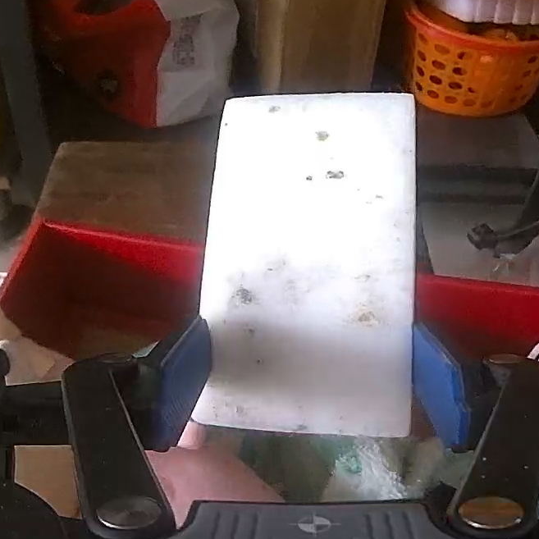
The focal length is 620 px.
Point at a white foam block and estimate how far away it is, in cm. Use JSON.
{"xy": [308, 279], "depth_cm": 15.3}
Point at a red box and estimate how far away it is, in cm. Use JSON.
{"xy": [84, 290], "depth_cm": 29.9}
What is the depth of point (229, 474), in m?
0.17
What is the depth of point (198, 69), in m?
0.62
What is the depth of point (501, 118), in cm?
72.3
